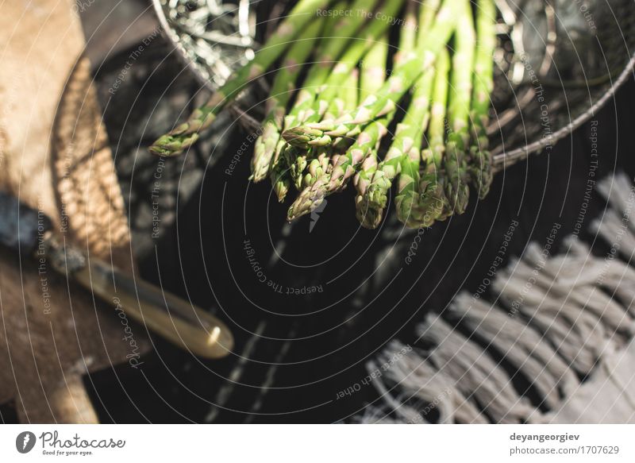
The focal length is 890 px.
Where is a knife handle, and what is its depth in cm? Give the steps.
Pixel: (157, 310)
Edges: (78, 269), (230, 349)
Size in the image = √((230 − 78)² + (349 − 269)²) = 172 px
Real size ≈ 9.4 cm
Distance from the camera = focal length × real size / size in the image = 890 × 9.4 / 172 = 48.6 cm
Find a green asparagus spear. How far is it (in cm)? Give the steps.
Pixel: (367, 89)
Edges: (364, 217), (409, 1)
Size in the image = √((409 − 364)² + (217 − 1)²) = 221 px
Real size ≈ 11.1 cm
Distance from the camera = focal length × real size / size in the image = 890 × 11.1 / 221 = 44.7 cm
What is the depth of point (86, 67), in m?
0.51
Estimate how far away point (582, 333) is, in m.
0.51
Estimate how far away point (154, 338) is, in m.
0.50
